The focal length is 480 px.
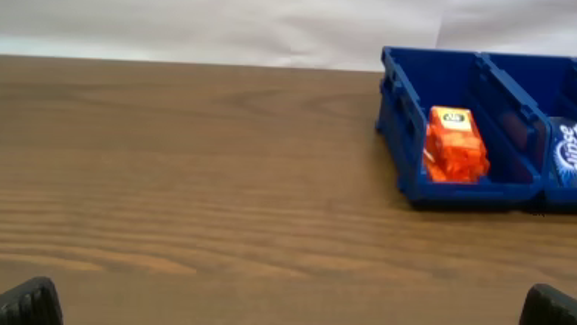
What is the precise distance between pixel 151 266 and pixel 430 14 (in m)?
0.455

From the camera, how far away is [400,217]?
15.58 inches

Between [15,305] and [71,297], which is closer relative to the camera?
[15,305]

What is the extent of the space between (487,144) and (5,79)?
1.766 feet

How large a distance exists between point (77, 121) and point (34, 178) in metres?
0.098

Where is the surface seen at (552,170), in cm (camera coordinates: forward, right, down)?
(39.9, 21.9, 0.6)

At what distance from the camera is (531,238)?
0.383m

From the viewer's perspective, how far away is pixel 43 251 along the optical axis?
1.116ft

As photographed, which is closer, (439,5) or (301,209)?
(301,209)

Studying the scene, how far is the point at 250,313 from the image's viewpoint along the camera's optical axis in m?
0.309

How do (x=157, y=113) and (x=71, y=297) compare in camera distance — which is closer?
(x=71, y=297)

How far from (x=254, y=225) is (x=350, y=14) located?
0.334 meters

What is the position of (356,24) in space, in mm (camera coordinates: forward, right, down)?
(599, 86, -175)

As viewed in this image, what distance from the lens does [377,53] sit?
2.043 ft

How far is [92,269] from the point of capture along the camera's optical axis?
0.330 meters

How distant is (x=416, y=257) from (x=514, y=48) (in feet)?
1.299

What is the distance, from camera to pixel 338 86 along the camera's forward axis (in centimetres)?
59.5

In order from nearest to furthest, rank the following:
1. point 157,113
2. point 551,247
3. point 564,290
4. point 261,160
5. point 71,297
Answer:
point 71,297, point 564,290, point 551,247, point 261,160, point 157,113

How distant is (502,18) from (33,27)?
59.9 centimetres

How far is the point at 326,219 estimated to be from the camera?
38.8 centimetres

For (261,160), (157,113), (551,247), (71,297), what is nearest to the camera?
(71,297)

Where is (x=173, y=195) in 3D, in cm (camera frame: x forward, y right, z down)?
(40.1, -9.6, 2.7)

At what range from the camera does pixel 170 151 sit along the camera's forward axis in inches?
17.85
